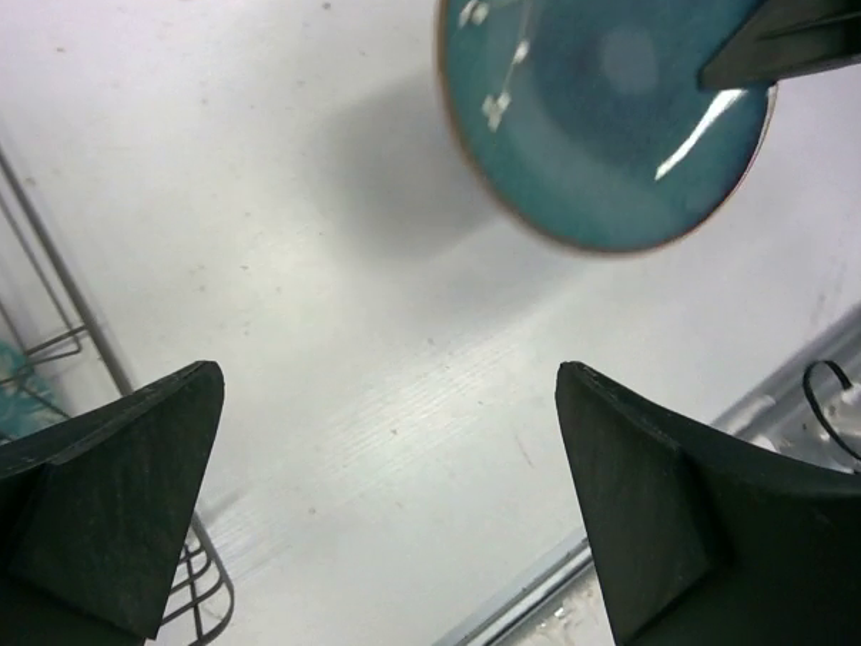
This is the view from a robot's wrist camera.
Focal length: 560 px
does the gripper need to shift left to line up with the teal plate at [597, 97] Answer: No
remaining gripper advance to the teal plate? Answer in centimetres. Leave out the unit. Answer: 20.0
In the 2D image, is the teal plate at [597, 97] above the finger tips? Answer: Yes
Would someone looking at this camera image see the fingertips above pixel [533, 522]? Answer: Yes
